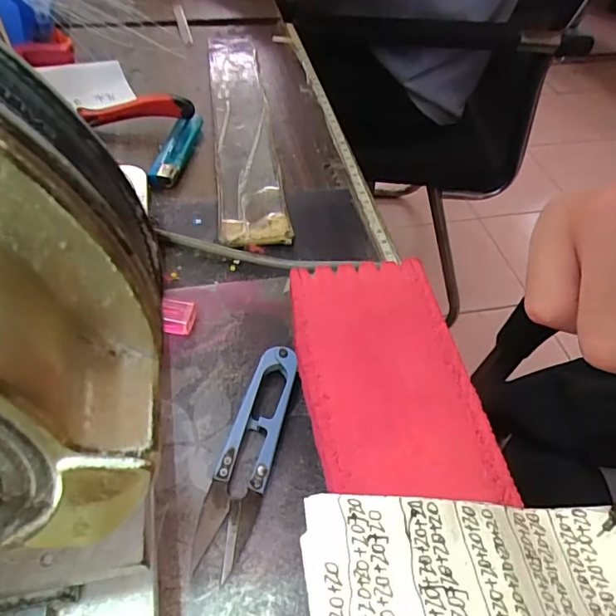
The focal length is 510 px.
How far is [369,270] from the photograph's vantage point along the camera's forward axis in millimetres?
252

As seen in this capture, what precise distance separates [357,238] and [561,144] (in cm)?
141.0

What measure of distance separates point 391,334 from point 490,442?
0.199 feet

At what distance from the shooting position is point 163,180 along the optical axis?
1.102 ft

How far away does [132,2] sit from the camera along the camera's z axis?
470 mm

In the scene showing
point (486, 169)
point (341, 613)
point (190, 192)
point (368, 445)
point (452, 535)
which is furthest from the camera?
point (486, 169)

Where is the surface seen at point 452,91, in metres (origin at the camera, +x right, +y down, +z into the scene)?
(0.197, -0.296, 0.695)

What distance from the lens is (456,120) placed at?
775 mm

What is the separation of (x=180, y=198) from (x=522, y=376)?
29.2 cm

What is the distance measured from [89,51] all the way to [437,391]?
0.41 metres

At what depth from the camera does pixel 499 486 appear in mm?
200

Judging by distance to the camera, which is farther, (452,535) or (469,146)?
(469,146)

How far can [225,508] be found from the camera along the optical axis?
0.21 m

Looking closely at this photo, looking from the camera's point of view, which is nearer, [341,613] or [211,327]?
[341,613]

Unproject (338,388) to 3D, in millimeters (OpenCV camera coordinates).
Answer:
(13, 34, 213)

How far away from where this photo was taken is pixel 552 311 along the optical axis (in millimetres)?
169

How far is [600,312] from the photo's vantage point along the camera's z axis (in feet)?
0.49

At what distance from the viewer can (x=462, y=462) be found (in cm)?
20.3

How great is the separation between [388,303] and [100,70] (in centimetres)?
30.7

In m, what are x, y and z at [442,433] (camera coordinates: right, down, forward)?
(0.055, 0.052, 0.208)

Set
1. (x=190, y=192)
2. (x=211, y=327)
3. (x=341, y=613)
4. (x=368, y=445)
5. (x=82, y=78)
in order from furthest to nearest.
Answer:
(x=82, y=78) → (x=190, y=192) → (x=211, y=327) → (x=368, y=445) → (x=341, y=613)

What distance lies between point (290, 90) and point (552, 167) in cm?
127.3

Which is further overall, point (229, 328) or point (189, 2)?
point (189, 2)
